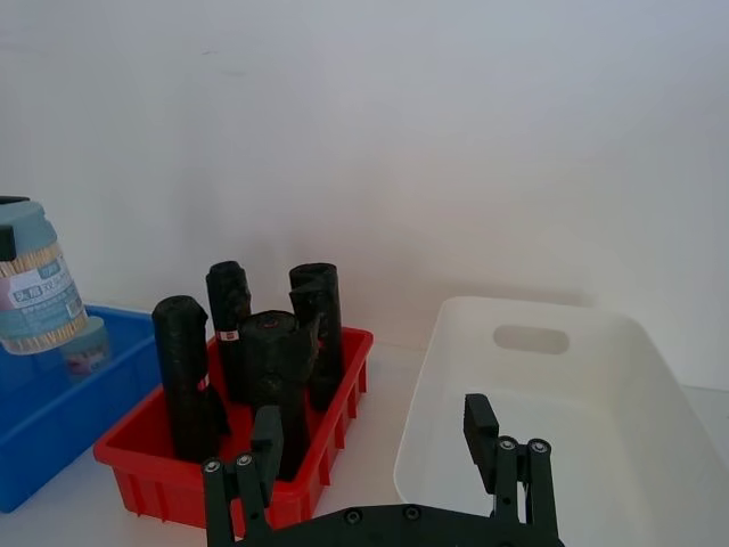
**Question:** Estimate the true distance between the surface at <431, 402> and the surface at <31, 67>. Answer in m. No need to be exact.
**Answer:** 0.69

**Question:** What distance separates the surface at <84, 244> from the surface at <248, 278>, in m? No need to be exact.
**Answer:** 0.29

**Question:** depth from camera for the surface at <65, 523>
Answer in m. No need to be exact.
**Answer:** 0.37

**Question:** Of the surface at <84, 244> and the surface at <392, 285>, which is a longer way from the camera?
**Answer:** surface at <84, 244>

